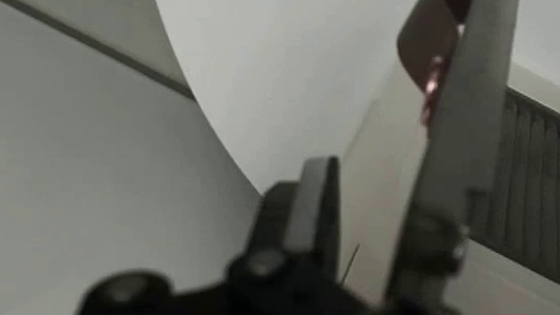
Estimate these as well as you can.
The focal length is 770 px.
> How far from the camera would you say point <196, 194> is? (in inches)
~35.9 in.
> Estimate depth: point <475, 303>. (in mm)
~396 mm.
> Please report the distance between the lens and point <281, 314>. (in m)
~0.108 m.
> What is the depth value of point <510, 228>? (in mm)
~459 mm.
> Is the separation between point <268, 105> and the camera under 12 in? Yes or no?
No.
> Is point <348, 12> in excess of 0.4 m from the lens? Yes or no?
Yes.
